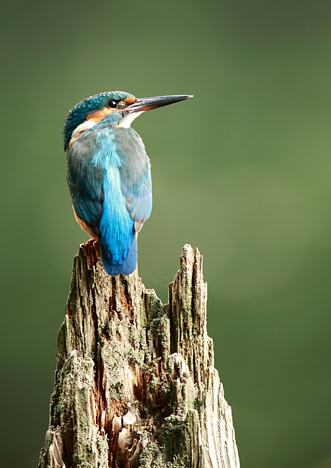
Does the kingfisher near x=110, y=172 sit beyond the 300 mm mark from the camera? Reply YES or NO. YES
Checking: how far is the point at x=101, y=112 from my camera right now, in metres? 0.497 m
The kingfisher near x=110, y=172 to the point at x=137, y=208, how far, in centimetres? 3.1 cm
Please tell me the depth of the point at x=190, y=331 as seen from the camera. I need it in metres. 0.400 m
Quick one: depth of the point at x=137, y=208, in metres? 0.444 m
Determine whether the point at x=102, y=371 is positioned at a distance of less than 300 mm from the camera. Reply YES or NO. NO
